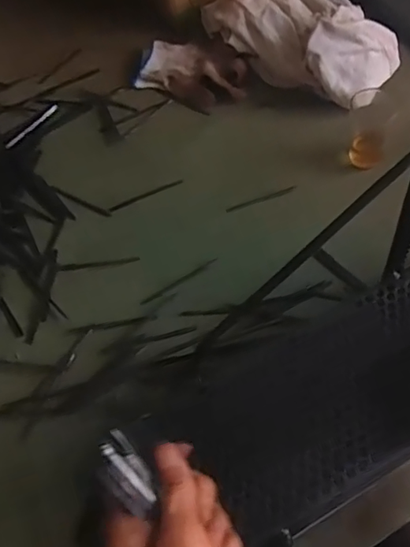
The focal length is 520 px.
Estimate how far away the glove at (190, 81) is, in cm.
74.4
